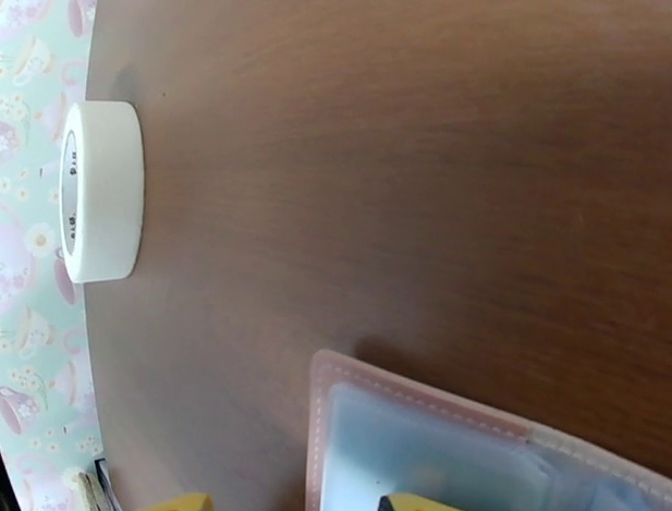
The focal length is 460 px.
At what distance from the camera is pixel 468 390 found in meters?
0.088

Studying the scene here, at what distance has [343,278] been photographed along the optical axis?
11.5 centimetres

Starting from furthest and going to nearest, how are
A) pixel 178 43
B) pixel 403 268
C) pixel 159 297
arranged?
1. pixel 159 297
2. pixel 178 43
3. pixel 403 268

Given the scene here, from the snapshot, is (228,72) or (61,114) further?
(61,114)

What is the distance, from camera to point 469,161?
0.085 meters

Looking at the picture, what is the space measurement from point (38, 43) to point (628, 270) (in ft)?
1.749

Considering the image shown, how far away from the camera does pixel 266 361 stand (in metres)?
0.146

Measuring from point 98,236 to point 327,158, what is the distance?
0.162 meters

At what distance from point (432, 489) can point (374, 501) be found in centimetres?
2.2

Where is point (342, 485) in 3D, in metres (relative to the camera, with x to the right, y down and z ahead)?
(0.002, 0.065, 0.118)

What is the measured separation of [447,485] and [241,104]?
0.130 m

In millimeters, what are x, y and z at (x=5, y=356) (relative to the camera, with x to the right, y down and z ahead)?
(-367, 111, 401)

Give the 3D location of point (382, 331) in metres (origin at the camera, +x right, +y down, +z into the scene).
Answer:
(0.011, 0.018, 0.105)

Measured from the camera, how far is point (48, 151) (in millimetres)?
405

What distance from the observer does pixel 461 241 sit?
0.289 feet

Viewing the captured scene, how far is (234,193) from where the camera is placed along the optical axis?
0.504ft

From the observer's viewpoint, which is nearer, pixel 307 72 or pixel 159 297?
pixel 307 72

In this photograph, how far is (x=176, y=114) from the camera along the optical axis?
0.191 meters

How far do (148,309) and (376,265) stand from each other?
0.172 metres

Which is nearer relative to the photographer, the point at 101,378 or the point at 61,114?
the point at 101,378

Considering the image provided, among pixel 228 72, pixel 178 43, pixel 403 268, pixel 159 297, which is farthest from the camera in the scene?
pixel 159 297

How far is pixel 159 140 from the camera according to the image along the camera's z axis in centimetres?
20.8

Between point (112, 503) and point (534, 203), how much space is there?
55.1cm
